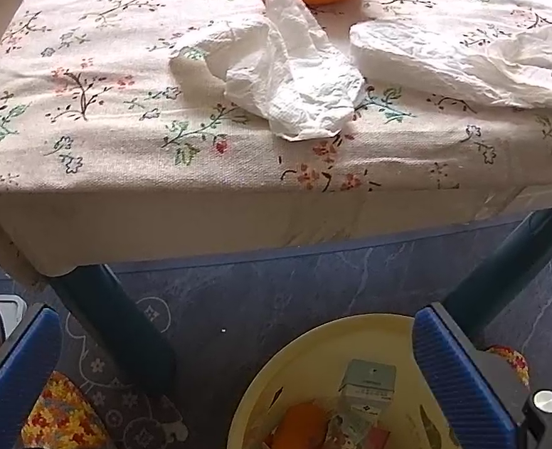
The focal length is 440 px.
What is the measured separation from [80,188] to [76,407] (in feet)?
1.284

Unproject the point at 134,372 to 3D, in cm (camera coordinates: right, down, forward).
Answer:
(-15.6, 17.0, 45.9)

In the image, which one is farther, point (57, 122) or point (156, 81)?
point (156, 81)

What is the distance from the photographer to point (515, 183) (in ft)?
0.687

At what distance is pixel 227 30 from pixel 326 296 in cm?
47.1

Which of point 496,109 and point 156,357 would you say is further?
point 156,357

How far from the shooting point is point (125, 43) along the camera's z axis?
0.238 meters

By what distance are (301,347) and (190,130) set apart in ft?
0.639

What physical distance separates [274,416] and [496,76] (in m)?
0.388

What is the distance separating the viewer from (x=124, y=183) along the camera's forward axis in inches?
6.99

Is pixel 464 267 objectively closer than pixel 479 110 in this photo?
No

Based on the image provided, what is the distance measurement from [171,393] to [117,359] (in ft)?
0.454

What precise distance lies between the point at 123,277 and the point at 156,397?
188 millimetres

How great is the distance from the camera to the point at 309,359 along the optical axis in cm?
35.4

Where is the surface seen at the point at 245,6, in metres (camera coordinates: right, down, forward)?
(-0.019, -0.147, 0.269)

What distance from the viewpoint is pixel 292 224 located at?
21.6 cm

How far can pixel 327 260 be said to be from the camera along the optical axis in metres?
0.648

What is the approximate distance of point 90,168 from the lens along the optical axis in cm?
18.0

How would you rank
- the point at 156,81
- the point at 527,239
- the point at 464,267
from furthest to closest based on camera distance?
1. the point at 464,267
2. the point at 527,239
3. the point at 156,81

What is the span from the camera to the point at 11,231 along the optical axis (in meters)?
0.216

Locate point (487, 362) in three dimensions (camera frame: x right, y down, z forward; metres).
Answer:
(0.047, 0.031, 0.086)

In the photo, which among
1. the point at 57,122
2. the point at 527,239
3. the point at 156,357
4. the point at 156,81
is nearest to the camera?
the point at 57,122

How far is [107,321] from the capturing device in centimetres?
34.9
